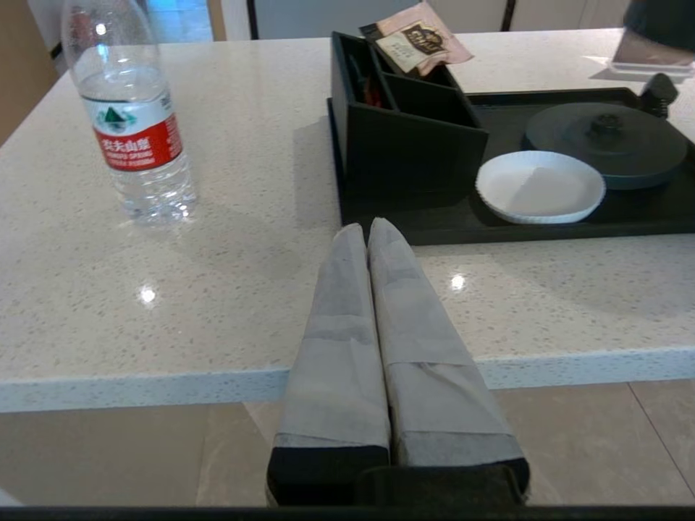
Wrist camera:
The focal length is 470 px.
Distance between the surface at [32, 215] and the counter seen at [77, 289] please

12.1 centimeters

Okay, how far behind the counter seen at [77, 289] does the surface at [92, 133] sit?

17.1 centimeters

which one is more distant the surface at [455, 279] or the surface at [32, 215]

the surface at [32, 215]

